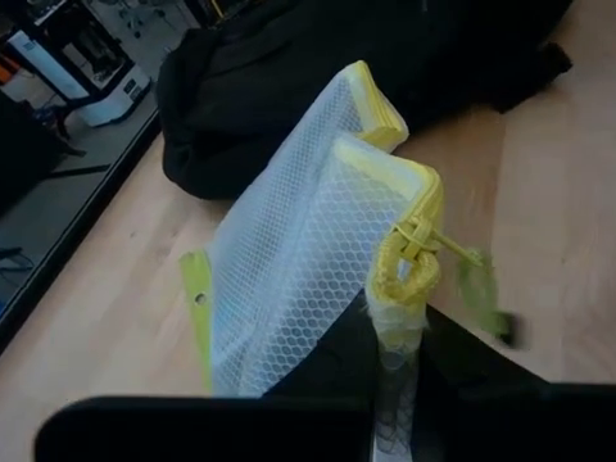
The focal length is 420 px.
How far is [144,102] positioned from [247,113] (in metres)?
3.451

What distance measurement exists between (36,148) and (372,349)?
3.918m

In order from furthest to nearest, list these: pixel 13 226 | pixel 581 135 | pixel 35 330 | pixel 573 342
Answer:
pixel 13 226
pixel 35 330
pixel 581 135
pixel 573 342

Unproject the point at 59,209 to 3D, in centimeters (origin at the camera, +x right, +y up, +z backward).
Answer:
(-167.3, 14.2, -291.6)

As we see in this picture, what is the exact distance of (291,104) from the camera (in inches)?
14.61

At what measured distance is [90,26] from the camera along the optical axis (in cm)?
327.4

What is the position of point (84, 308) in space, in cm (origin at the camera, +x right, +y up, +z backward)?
(-22.9, -8.0, -44.0)

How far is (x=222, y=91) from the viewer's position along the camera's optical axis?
1.412 ft

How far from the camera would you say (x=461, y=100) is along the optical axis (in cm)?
35.1

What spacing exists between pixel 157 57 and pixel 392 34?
388.6cm

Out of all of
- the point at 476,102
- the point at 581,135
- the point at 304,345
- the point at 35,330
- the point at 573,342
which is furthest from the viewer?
the point at 35,330

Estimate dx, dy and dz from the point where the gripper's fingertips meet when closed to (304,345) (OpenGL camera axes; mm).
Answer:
(-19, -22, -43)

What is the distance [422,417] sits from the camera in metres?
0.072

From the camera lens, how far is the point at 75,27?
3206mm

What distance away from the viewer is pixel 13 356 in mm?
444

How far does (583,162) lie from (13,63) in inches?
163.13

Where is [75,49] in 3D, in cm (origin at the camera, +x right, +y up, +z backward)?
(-174.5, 136.4, -324.0)

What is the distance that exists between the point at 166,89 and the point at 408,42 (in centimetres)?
26.6

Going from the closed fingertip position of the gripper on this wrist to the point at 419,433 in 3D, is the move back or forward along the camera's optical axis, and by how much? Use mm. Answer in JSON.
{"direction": "back", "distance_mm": 33}

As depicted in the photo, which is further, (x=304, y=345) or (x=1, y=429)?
(x=1, y=429)

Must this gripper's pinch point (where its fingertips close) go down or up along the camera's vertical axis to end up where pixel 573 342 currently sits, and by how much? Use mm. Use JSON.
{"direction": "down", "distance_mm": 39}

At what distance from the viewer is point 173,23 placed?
3.956 metres

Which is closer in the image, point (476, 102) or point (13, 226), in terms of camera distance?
point (476, 102)

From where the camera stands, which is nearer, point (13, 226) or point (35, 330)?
point (35, 330)

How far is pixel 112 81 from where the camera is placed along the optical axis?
3.374 m

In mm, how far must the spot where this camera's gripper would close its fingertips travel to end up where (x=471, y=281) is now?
170

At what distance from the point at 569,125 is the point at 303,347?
27.0cm
